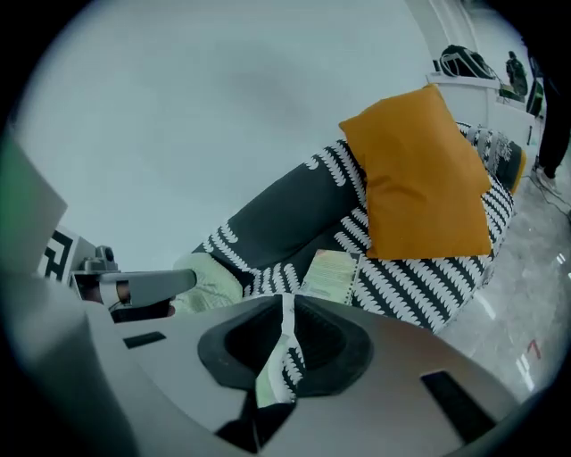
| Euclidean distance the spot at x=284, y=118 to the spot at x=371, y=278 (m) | 0.661 |
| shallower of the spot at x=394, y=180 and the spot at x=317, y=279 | spot at x=394, y=180 |
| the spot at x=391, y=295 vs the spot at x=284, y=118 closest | spot at x=391, y=295 |
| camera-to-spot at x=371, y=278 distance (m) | 0.375 |
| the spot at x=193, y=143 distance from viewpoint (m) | 0.405 |
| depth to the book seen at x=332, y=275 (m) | 0.417 |
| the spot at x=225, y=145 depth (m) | 0.446 |
